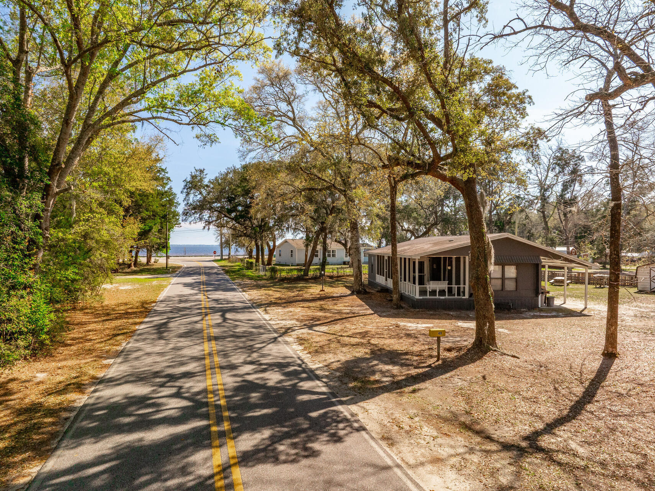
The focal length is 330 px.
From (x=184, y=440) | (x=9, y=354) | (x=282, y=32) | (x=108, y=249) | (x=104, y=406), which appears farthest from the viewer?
(x=108, y=249)

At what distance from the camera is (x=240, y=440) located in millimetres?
5399

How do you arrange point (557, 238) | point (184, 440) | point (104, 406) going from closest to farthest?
point (184, 440)
point (104, 406)
point (557, 238)

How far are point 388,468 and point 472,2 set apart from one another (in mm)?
11891

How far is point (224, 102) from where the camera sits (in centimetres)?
1222

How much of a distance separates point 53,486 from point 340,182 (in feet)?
68.0

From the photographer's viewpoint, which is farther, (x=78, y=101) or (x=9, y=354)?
(x=78, y=101)

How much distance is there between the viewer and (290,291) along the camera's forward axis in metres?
25.9

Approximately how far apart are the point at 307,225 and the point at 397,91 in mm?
27758

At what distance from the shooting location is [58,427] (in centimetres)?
580

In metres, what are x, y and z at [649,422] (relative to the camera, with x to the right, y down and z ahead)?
(6.10, 3.36, 6.24)

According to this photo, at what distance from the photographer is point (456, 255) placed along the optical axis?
63.2ft

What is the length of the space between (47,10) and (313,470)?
47.1ft

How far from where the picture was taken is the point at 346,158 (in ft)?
72.6

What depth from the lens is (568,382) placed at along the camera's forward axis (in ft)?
27.1

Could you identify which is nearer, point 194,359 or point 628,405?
point 628,405

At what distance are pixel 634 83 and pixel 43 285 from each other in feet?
47.3

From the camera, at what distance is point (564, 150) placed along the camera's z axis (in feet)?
21.9

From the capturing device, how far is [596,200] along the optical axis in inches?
287

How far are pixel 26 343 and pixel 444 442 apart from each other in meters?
10.6

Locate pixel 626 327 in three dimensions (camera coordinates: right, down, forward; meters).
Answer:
(13.19, 3.63, 14.55)

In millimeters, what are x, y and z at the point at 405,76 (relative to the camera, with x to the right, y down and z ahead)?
(2757, -5960, 11601)

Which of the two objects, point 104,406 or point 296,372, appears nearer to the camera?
point 104,406
